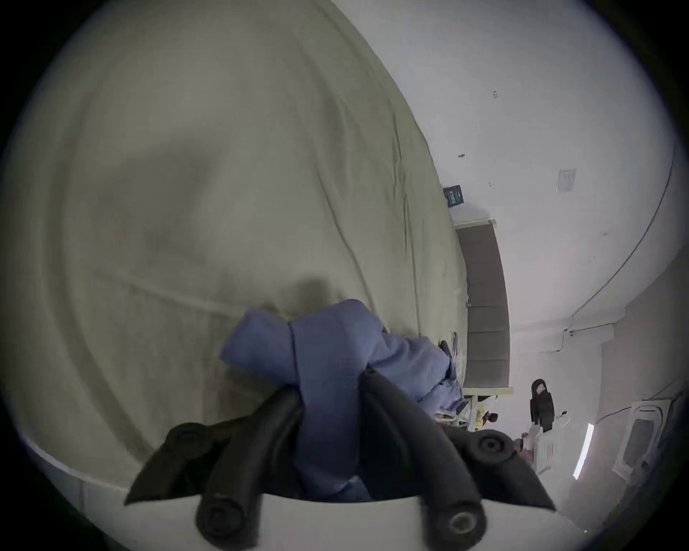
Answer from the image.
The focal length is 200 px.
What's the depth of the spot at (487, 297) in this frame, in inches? I'd say 41.0 in.
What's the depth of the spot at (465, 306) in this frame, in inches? I'd say 40.9 in.
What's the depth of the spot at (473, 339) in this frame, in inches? I'd say 38.7 in.
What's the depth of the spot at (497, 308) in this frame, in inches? I'd say 38.7 in.
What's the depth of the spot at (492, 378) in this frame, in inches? I'd say 32.6 in.
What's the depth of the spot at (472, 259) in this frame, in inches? I'd say 47.3 in.
